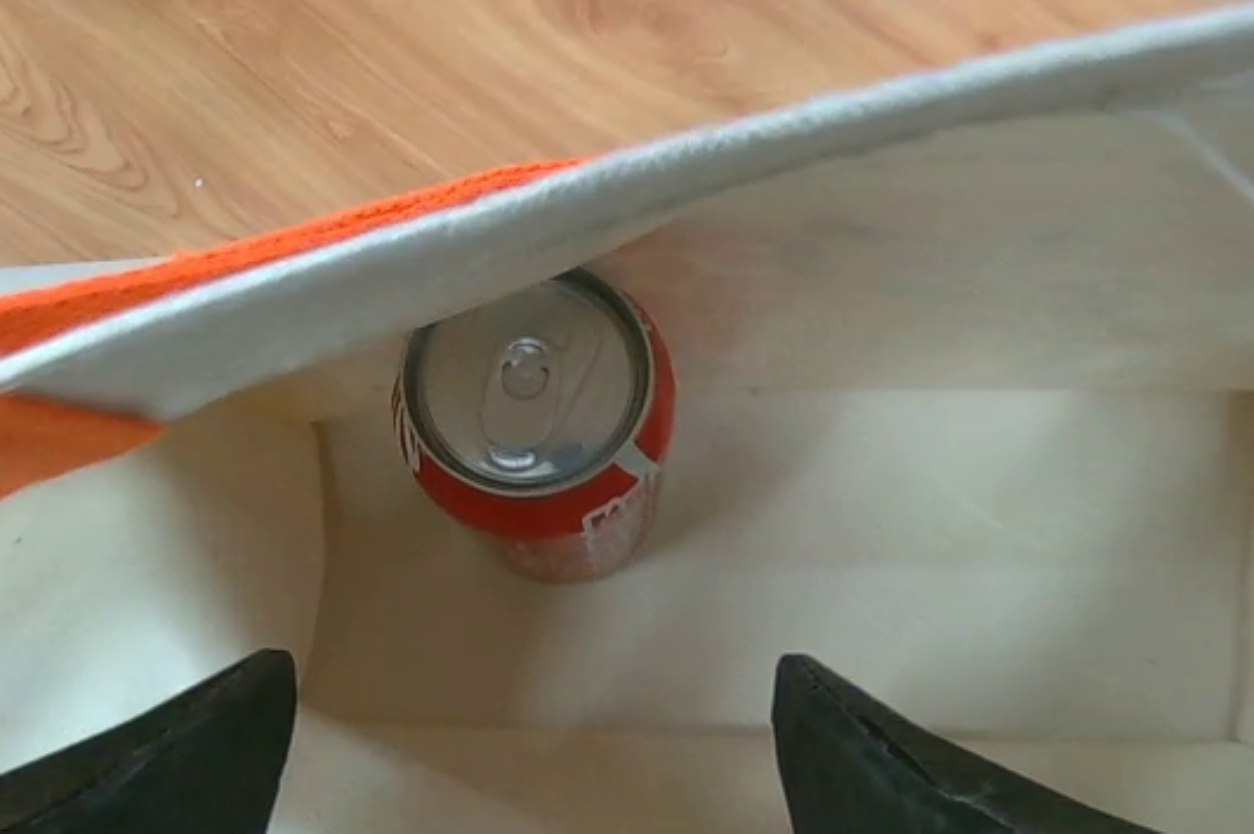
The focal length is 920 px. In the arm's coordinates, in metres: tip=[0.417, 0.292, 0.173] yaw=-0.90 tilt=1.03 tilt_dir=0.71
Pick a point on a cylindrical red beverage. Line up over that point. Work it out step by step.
Cylindrical red beverage: pixel (531, 422)
Spot straight below the gripper: (578, 692)
Offset right in the image ≈ -0.005 m
Offset up in the image ≈ 0.054 m
Image right, in the arm's axes = (cos(yaw), sin(yaw)) = (cos(-0.90), sin(-0.90)) = (0.622, -0.783)
Image up, in the arm's axes = (-sin(yaw), cos(yaw)) = (0.783, 0.622)
Move = offset right × image right + offset up × image up = -0.005 × (0.622, -0.783) + 0.054 × (0.783, 0.622) = (0.039, 0.038) m
Goal = tip + move = (0.417, 0.292) + (0.039, 0.038) = (0.456, 0.330) m
Length of the move = √(0.039² + 0.038²) = 0.054 m
Lined up to begin with (within 0.02 m)? 0.054 ≥ 0.02, so no
